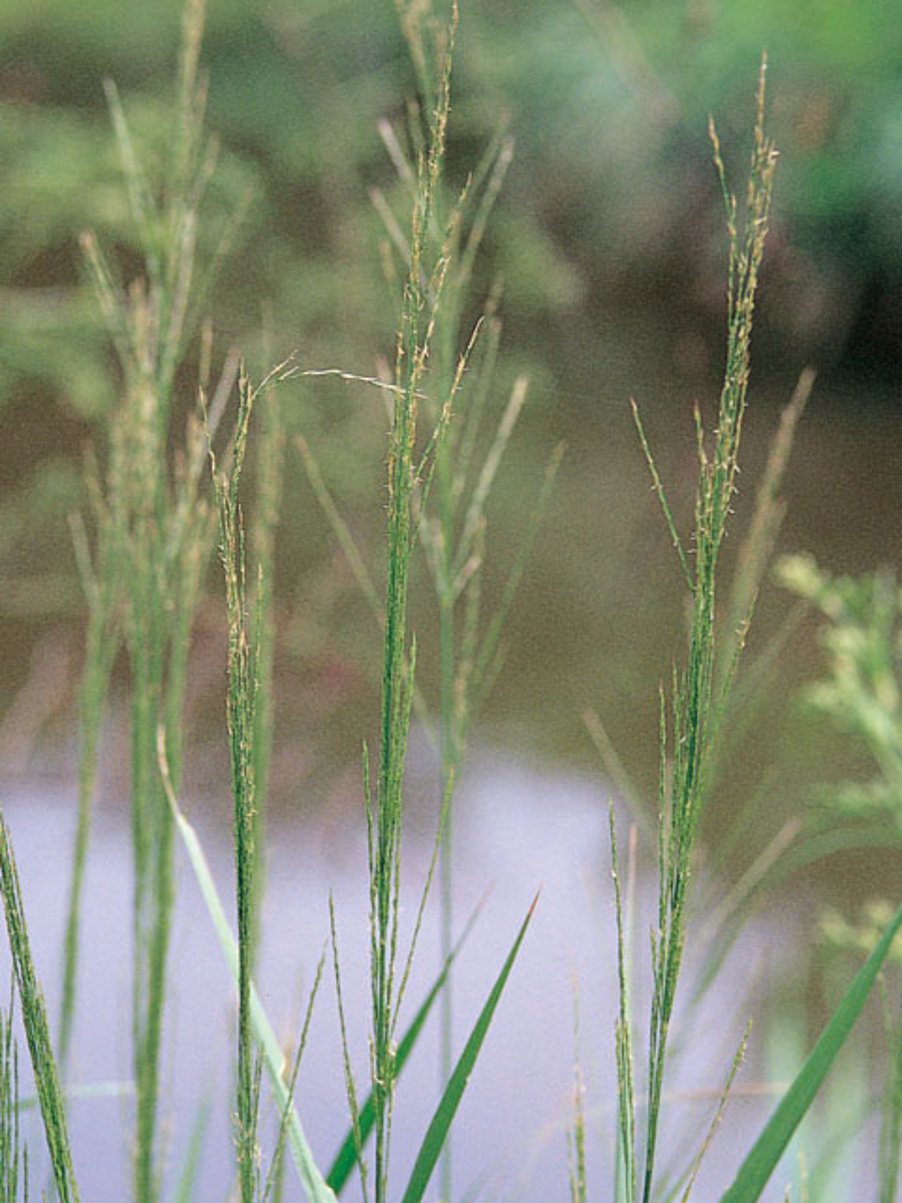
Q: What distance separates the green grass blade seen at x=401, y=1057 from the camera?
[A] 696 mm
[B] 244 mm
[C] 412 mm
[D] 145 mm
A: [A] 696 mm
